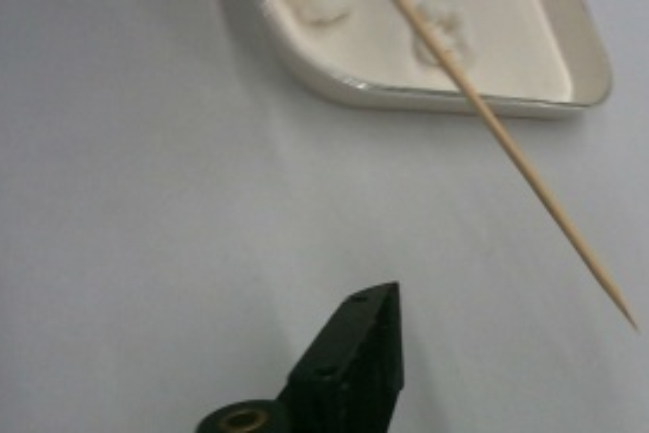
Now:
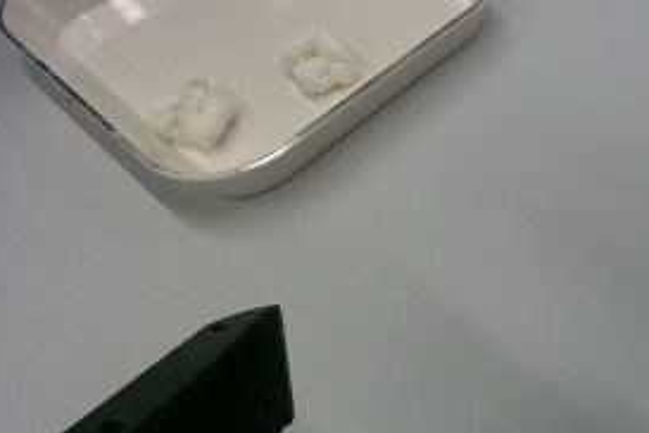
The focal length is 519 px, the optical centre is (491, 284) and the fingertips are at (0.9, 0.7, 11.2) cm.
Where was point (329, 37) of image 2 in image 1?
[471, 31]
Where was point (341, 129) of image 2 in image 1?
[423, 107]
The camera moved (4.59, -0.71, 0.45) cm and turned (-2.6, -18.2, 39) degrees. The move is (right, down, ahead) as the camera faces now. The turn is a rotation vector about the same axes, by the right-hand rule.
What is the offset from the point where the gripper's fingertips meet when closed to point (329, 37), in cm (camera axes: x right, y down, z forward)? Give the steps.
Same point in image 1: (471, 31)
Lens distortion: small
With the camera's turn undone = (471, 31) rotated by (2.6, 18.2, -39) degrees = (460, 23)
Disparity in x = 460 - 329 = 131 px
Pixels from centre = 460 - 491 = -31 px
Depth = (focal length * move right - pixels from centre * move ahead) / disparity = (519 * 4.59 - (-31) * 0.45) / 131 = (2382.21 - (-13.95)) / 131 = 2396.16 / 131 = 18.3 cm
Right of the camera = (x - centre x) * depth / focal length = (329 - 491) * 18.3 / 519 = -5.7 cm
Down from the camera = (y - centre y) * depth / focal length = (37 - 284) * 18.3 / 519 = -8.7 cm
From the fingertips = (right, down, depth) - fingertips = (-5.7, -8.7, 18.3) - (0.9, 0.7, 11.2) = (-6.6, -9.4, 7.1) cm
Would closing now pinch that exact spot? no
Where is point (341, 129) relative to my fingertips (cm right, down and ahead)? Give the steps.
Same point in image 1: (423, 107)
Lens distortion: small
With the camera's turn undone = (423, 107) rotated by (2.6, 18.2, -39) degrees = (473, 115)
Disparity in x = 473 - 341 = 132 px
Pixels from centre = 473 - 491 = -18 px
Depth = (focal length * move right - pixels from centre * move ahead) / disparity = (519 * 4.59 - (-18) * 0.45) / 132 = (2382.21 - (-8.1)) / 132 = 2390.31 / 132 = 18.1 cm
Right of the camera = (x - centre x) * depth / focal length = (341 - 491) * 18.1 / 519 = -5.2 cm
Down from the camera = (y - centre y) * depth / focal length = (129 - 284) * 18.1 / 519 = -5.4 cm
From the fingertips = (right, down, depth) - fingertips = (-5.2, -5.4, 18.1) - (0.9, 0.7, 11.2) = (-6.1, -6.1, 6.9) cm
Would closing now pinch that exact spot? no
